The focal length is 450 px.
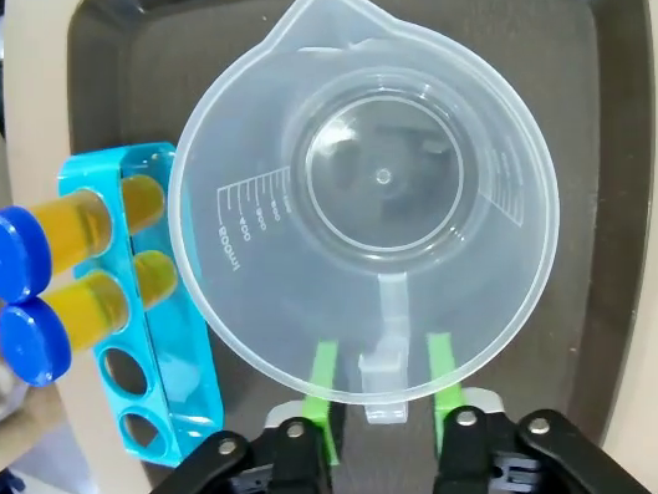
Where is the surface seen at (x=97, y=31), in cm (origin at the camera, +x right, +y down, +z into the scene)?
(-12.6, -11.5, 20.2)

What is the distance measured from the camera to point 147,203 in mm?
203

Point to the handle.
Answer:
[386, 326]

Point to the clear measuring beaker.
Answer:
(381, 177)

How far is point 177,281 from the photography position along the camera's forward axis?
232 mm

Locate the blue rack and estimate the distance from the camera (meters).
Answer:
[187,376], 0.243 meters

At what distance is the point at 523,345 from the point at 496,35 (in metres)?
0.157

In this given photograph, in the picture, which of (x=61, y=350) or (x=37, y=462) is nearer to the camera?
(x=61, y=350)

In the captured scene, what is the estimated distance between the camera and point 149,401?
0.201 m

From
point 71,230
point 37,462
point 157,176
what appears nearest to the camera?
point 71,230

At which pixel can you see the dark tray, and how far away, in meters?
[603,127], 0.183 meters

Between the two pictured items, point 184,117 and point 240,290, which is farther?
point 184,117

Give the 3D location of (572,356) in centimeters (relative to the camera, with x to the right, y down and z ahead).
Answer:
(13.3, 6.0, 21.7)

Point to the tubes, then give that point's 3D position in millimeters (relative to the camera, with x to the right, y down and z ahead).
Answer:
(82, 232), at (-99, -6, 163)

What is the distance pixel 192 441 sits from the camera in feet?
0.757

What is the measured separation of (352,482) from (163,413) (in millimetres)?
136

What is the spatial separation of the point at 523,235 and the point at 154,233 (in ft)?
0.577

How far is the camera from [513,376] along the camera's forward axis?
0.227 metres

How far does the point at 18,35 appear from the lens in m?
0.231

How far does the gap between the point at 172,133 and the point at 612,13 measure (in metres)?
0.228

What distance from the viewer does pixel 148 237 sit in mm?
219

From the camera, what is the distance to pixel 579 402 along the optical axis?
0.713ft
